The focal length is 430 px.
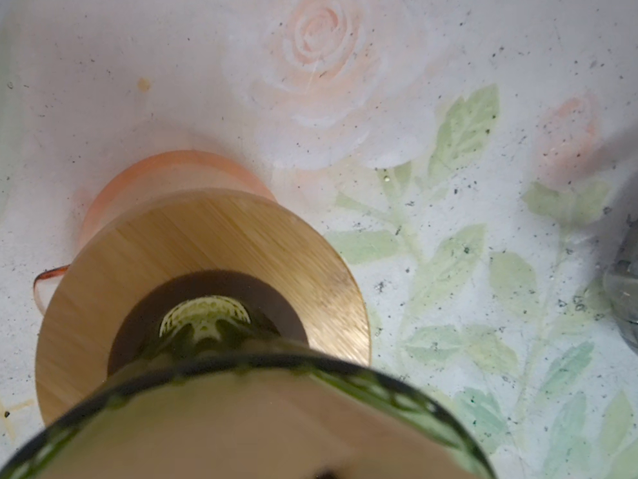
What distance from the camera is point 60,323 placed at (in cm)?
11.0

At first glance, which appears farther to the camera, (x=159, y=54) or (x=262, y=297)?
(x=159, y=54)

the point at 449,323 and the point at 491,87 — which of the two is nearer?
the point at 491,87

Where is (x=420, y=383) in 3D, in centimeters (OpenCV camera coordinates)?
(5.6, 7.8, 28.9)

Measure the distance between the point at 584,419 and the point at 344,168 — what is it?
23.0cm

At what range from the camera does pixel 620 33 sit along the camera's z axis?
261mm

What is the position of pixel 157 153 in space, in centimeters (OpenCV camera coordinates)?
(-7.9, -3.9, 19.8)

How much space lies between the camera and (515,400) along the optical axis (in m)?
0.32

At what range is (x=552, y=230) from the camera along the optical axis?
0.28 meters

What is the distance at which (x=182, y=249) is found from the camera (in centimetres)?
11.6

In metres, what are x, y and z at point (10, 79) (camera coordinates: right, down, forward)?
(-0.140, -0.068, 0.168)

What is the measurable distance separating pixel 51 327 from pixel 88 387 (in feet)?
0.06

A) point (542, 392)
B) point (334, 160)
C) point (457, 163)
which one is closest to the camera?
point (334, 160)

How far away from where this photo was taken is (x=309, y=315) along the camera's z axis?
13.5 centimetres

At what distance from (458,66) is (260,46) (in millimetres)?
104

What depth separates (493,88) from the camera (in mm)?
247

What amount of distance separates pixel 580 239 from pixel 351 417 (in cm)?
26.5

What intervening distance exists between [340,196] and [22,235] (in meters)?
0.16

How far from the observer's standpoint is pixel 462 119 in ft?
0.81

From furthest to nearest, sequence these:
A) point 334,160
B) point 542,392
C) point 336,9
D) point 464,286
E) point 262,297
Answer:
point 542,392
point 464,286
point 334,160
point 336,9
point 262,297

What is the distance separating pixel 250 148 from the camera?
214 millimetres

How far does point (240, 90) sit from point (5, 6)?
0.367ft
